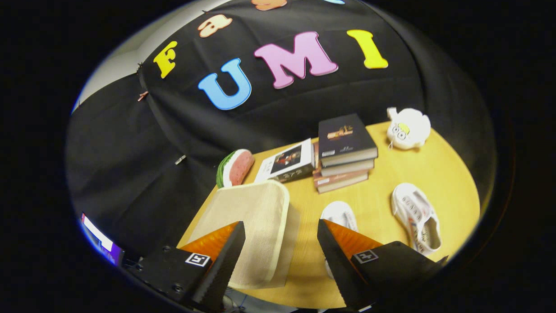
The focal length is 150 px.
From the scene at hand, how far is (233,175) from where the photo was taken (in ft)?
2.067

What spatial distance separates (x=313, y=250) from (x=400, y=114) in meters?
0.601

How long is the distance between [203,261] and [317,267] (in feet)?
0.999

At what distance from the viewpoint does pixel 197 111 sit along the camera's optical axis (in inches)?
33.74

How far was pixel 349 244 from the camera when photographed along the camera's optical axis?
0.279 feet

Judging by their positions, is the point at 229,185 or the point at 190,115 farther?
the point at 190,115

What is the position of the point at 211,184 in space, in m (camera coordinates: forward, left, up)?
(1.139, 0.560, -0.264)

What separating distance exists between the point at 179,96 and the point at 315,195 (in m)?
1.099

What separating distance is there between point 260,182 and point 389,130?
49.5 centimetres

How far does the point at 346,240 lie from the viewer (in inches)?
3.64

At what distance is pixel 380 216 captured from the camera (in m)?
0.270

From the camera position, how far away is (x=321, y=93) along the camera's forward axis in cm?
68.5

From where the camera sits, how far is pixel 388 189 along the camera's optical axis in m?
0.319

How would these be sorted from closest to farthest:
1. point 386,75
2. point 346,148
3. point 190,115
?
point 346,148
point 386,75
point 190,115

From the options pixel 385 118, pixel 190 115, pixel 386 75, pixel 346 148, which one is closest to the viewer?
pixel 346 148

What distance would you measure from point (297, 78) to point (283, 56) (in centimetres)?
16.5

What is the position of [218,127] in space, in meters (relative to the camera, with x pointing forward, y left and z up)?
(0.912, 0.391, 0.226)

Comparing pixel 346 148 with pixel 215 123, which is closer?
pixel 346 148

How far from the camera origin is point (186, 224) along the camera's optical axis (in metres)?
0.842

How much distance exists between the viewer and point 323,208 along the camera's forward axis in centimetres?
38.3

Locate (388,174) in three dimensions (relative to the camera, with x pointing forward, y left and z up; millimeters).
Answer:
(360, -339, -59)

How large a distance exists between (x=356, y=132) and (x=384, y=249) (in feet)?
1.470
